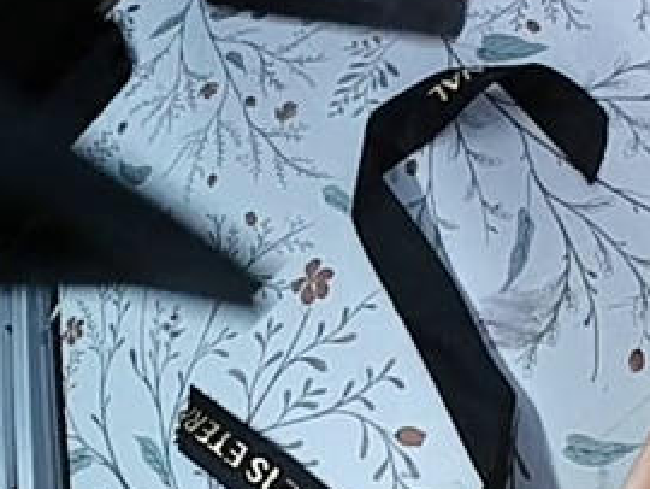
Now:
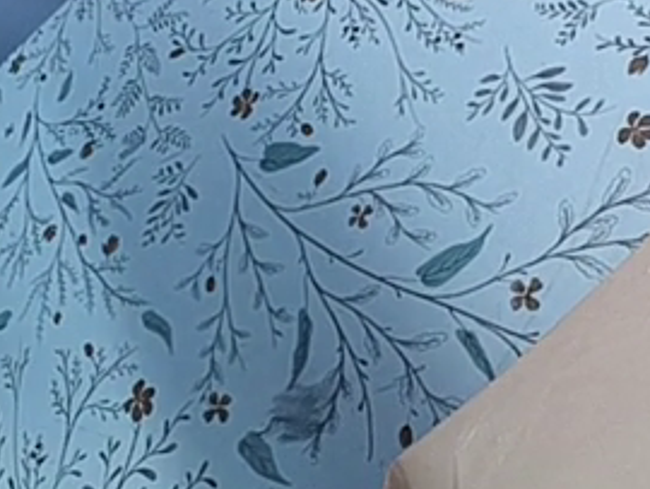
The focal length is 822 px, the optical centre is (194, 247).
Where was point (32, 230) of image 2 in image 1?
[186, 84]
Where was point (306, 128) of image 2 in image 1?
[533, 25]
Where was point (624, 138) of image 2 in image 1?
out of view
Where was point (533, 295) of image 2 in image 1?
out of view
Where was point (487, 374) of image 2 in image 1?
out of view
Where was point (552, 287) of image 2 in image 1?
out of view
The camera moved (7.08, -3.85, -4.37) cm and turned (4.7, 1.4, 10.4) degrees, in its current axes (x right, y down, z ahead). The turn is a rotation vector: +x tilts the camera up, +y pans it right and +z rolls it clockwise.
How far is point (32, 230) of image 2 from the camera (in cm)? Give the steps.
Same point in image 1: (186, 84)
Lens distortion: small
With the camera's turn undone = (186, 84) rotated by (-4.7, -1.4, -10.4) degrees = (143, 158)
Disparity in x = 143 - 32 = 111 px
Pixels from centre = 143 - 194 = -51 px
Depth = (focal length * move right - pixels from centre * move ahead) / disparity = (822 * 7.08 - (-51) * (-4.37)) / 111 = (5819.76 - 222.87) / 111 = 5596.89 / 111 = 50.4 cm
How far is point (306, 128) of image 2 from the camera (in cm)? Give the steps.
Same point in image 1: (533, 25)
Lens distortion: too large to triangulate
Depth by eye: about 39.2 cm
